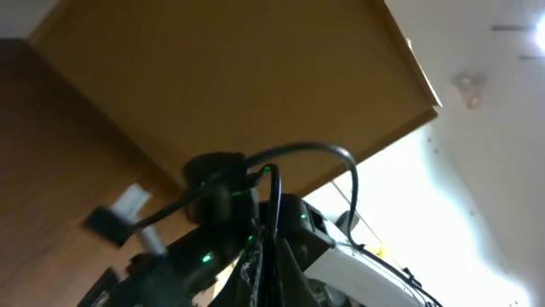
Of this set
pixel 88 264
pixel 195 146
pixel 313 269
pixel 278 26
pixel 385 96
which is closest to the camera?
pixel 313 269

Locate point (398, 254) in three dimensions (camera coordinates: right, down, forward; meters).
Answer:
(1.450, 1.159, 3.172)

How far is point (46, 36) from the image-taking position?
730 mm

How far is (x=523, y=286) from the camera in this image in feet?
10.746

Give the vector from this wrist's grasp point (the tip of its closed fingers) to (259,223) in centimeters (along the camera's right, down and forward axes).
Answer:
(-1.5, 4.4, 21.7)

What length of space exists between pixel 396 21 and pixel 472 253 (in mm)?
3424

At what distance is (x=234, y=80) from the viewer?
78.2cm

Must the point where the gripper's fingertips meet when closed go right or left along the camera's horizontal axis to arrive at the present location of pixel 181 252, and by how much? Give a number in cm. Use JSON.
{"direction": "left", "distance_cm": 9.0}

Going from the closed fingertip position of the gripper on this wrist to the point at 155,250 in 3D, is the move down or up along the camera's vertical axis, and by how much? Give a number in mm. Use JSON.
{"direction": "down", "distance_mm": 58}

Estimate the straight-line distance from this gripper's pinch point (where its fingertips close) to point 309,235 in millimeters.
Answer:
217

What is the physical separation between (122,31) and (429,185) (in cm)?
295.9

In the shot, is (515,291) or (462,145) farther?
(515,291)

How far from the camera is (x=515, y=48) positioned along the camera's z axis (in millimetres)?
2283

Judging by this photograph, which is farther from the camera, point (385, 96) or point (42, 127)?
point (385, 96)

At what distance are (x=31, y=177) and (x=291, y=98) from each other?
620mm

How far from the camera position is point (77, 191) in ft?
1.905

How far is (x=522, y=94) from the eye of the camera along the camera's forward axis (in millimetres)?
2418

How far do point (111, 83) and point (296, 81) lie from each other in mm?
524

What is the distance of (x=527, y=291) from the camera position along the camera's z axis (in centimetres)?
329.7

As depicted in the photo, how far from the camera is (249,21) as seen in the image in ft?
2.378

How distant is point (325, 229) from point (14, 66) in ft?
2.622

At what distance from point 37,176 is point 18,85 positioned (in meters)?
0.251

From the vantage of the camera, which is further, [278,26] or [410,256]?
[410,256]

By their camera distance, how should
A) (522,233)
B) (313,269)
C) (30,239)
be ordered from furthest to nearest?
(522,233), (30,239), (313,269)

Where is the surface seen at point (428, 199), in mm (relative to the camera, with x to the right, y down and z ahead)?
(1626, 481, 2875)

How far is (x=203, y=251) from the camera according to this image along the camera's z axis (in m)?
0.282

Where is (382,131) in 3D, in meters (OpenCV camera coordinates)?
(0.332, -0.067, 0.836)
